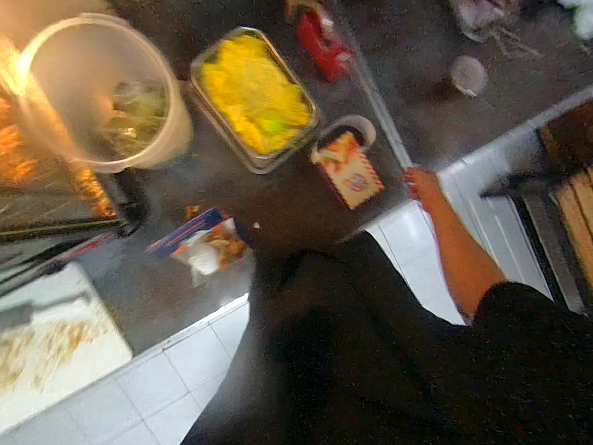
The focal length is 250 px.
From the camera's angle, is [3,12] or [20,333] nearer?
[3,12]

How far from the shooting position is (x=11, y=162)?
1.463 ft

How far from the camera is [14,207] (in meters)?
0.469

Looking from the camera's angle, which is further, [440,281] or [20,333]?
[20,333]

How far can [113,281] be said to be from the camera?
0.652 m

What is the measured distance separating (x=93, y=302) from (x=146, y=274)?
0.152 meters

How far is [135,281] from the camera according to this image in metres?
0.663

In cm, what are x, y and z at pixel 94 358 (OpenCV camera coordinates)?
(-54.3, 36.5, 67.1)

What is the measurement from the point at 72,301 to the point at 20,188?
33.5cm

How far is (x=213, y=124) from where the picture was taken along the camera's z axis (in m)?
0.656

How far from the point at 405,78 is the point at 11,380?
1.325 metres

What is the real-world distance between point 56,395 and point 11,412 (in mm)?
110

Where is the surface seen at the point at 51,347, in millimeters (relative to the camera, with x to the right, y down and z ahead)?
(-640, 326, 650)

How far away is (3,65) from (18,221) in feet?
1.053

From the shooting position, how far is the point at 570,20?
82.5 cm

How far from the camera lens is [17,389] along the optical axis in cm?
64.2

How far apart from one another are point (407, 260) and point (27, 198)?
2.537 feet

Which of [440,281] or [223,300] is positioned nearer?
[440,281]

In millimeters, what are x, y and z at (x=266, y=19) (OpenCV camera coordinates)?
(-77, -516, 633)

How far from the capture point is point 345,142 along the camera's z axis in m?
0.650

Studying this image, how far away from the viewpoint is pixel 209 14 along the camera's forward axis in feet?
1.986
